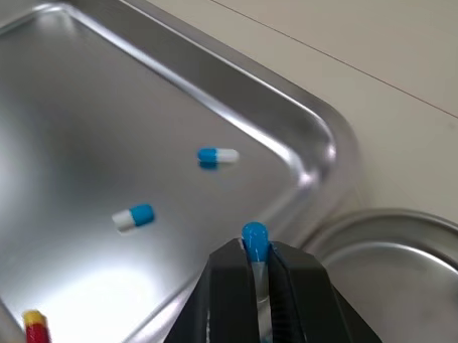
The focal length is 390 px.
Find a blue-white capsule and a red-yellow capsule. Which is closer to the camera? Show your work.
Blue-white capsule: pixel (137, 216), depth ≈ 19.7 cm
Red-yellow capsule: pixel (38, 340), depth ≈ 16.5 cm
Depths: 16.5 < 19.7
Closer: red-yellow capsule
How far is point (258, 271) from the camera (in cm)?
9.9
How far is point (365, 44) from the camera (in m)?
0.28
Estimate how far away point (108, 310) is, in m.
0.18
